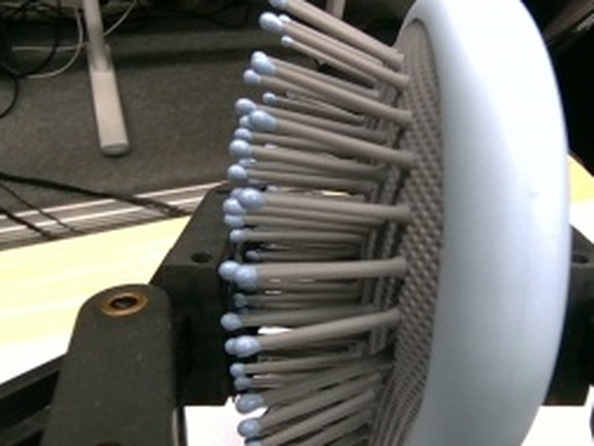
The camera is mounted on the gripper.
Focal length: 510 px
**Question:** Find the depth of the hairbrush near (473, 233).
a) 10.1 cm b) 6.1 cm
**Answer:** b

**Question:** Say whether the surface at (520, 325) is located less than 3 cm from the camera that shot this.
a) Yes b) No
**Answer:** b

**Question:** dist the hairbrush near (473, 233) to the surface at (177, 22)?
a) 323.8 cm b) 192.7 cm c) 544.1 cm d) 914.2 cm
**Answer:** b

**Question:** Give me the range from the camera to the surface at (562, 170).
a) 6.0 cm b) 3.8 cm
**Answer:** a

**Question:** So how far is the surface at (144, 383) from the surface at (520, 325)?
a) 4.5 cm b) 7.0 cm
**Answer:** a

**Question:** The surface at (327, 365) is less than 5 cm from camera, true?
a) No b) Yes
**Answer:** a

